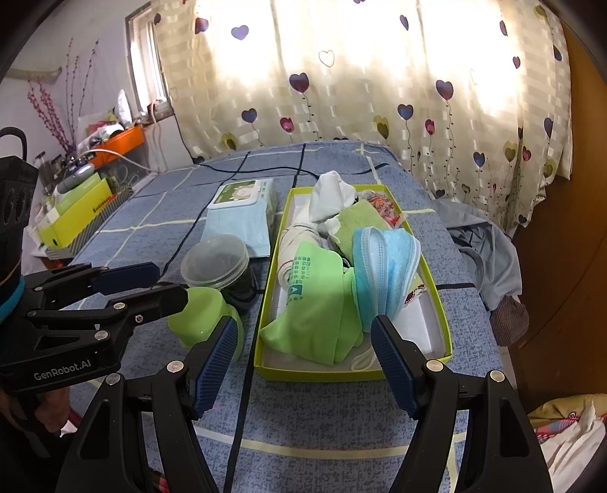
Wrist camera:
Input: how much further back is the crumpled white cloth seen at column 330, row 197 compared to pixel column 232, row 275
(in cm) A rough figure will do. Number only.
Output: 6
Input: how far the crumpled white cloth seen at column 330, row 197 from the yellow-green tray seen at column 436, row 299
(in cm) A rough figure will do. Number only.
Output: 16
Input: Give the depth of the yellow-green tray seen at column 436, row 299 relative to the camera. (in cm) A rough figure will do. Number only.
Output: 18
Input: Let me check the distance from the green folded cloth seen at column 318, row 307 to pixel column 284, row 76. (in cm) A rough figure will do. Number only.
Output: 67
